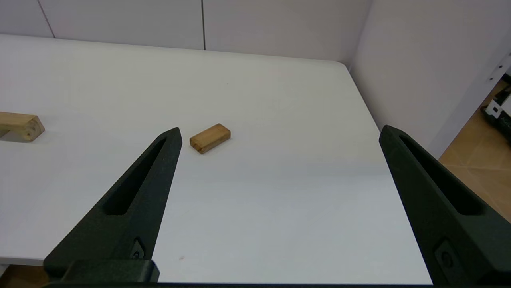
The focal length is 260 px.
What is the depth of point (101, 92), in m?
0.497
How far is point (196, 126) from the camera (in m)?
0.436
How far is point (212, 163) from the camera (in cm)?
37.1
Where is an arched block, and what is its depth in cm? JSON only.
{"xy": [21, 126], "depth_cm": 35.9}
